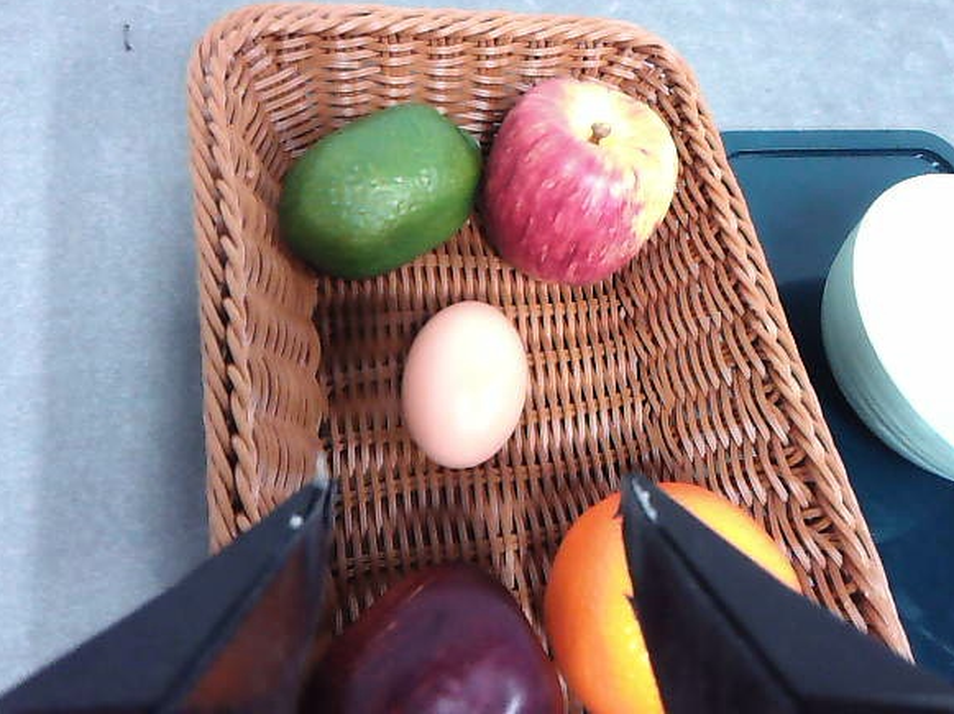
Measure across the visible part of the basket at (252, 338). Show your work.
Actual size: about 23.4 cm
Edge pixels: (533, 622), (568, 17)
Apparent size = sqrt((568 - 533)^2 + (622 - 17)^2) = 606 px
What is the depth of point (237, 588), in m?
0.09
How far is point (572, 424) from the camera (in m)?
0.29
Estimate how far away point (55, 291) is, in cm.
27.9
